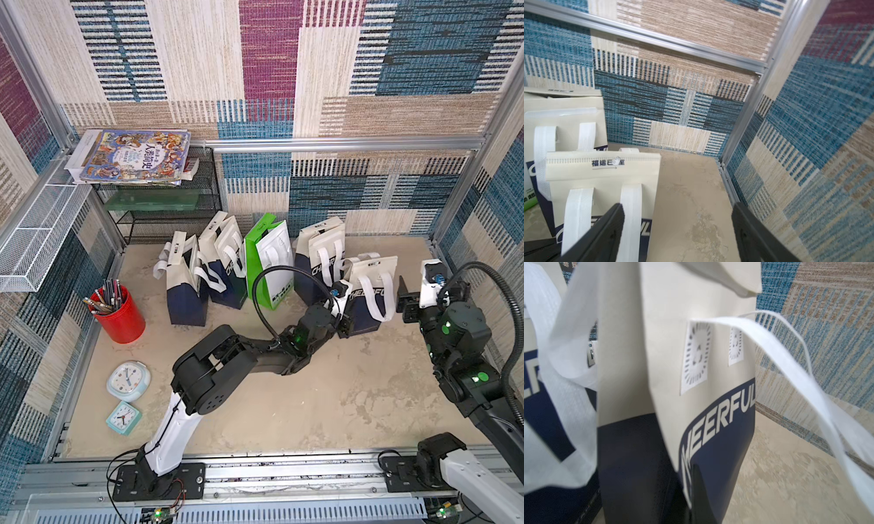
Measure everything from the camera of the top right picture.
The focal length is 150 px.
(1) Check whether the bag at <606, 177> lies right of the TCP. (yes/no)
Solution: No.
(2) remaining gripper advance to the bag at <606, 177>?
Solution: About 7.3 cm along the axis.
